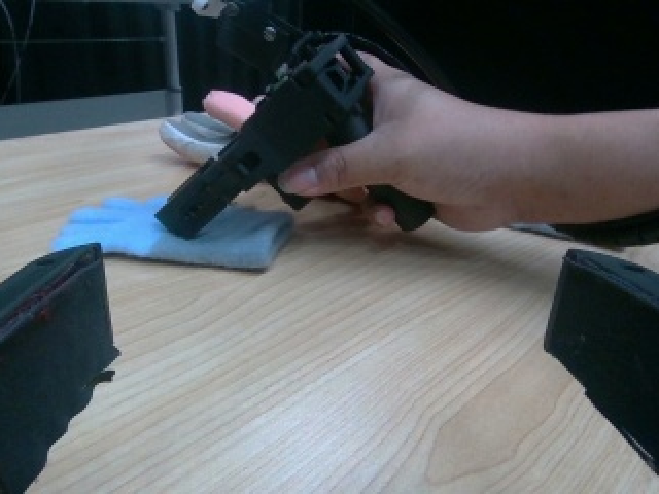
**Find which of the spot at column 202, row 190 and the spot at column 116, row 64 lies farther from the camera. Reply in plain English.**
Between the spot at column 202, row 190 and the spot at column 116, row 64, the object deeper in the scene is the spot at column 116, row 64.

**In terms of distance from the camera, does the spot at column 13, row 293 exceed the spot at column 379, row 357?**
no

**Along the camera's viewing axis, how much farther is the spot at column 505, row 252 than the spot at column 357, row 320 in centimeters? Reply in plain English.**
The depth offset of the spot at column 505, row 252 relative to the spot at column 357, row 320 is 7.4 cm.

